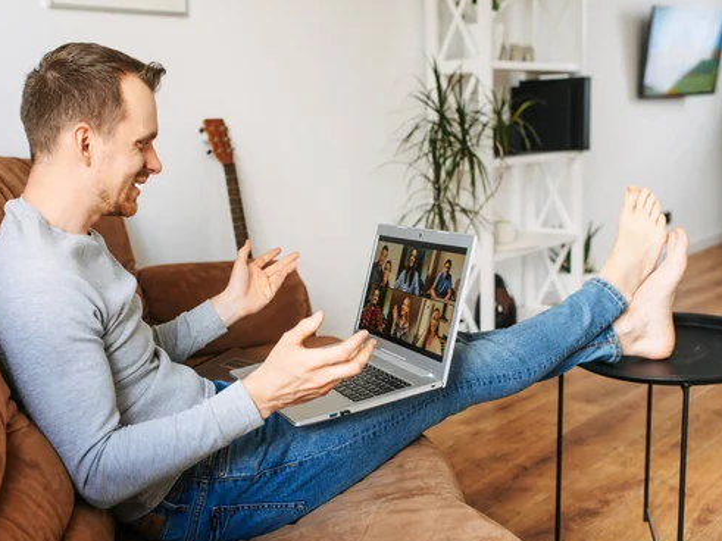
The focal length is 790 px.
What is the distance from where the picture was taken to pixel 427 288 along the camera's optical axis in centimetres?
147

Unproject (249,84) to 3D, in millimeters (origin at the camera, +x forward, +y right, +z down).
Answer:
(2578, -368, -613)

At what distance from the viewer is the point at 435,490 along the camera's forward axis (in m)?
1.27

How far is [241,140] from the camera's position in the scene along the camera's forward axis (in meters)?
2.59

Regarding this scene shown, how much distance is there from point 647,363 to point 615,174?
3252mm

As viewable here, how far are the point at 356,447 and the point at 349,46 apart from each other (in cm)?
193

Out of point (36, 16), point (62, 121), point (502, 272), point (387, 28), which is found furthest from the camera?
point (502, 272)

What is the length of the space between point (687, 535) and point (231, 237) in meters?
1.58

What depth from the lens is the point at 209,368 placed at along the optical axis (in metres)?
1.86

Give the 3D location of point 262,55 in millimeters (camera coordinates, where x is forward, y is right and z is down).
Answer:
(2601, -328, -716)

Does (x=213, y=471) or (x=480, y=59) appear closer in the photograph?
(x=213, y=471)

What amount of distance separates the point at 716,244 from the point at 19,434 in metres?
5.64

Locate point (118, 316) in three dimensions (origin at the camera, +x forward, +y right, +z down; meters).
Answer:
(1.16, -0.36, 0.07)

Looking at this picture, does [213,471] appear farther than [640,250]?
No

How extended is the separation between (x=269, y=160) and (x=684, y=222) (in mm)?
3636

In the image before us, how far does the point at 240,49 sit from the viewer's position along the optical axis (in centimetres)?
253

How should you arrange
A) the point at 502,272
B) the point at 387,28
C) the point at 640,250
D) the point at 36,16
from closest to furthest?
the point at 640,250 < the point at 36,16 < the point at 387,28 < the point at 502,272

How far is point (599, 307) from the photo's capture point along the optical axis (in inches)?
63.8

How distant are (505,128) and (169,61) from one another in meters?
1.33

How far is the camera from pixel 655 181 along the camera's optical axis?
499 centimetres

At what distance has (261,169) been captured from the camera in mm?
2668

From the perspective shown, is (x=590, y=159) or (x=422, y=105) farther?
(x=590, y=159)

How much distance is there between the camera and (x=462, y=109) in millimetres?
2921
